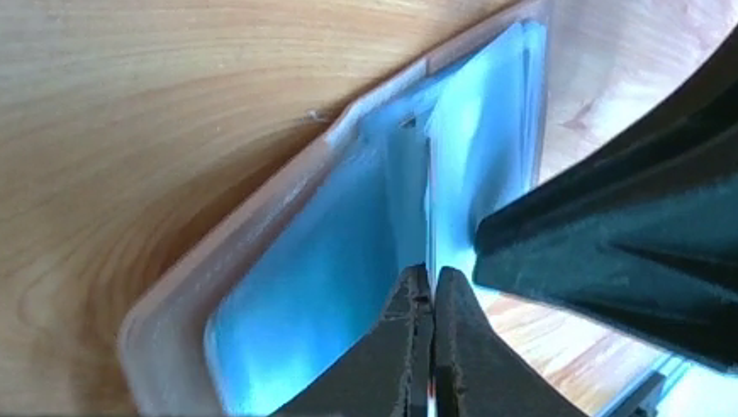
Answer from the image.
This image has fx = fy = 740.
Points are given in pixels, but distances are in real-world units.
Operator: Distance from the spot at (294, 277) to the spot at (409, 195)?
Robot: 1.5 inches
Operator: Depth to the spot at (715, 341), please.
Robot: 7.6 inches
Operator: I need to know which is nearer the camera, the spot at (34, 377) or the spot at (294, 277).
Robot: The spot at (34, 377)
Operator: Say whether the spot at (409, 195) sits closer to the lens than the spot at (241, 326) does. Return a boolean.
Robot: False
Operator: Distance from camera: which is greater, the spot at (97, 97) or the spot at (559, 219)?
Robot: The spot at (559, 219)
Operator: What's the straight distance from the spot at (97, 97) over to the spot at (241, 326)?
Robot: 2.2 inches
Operator: Measure the spot at (34, 377) to the spot at (559, 219), straight line.
Robot: 4.9 inches
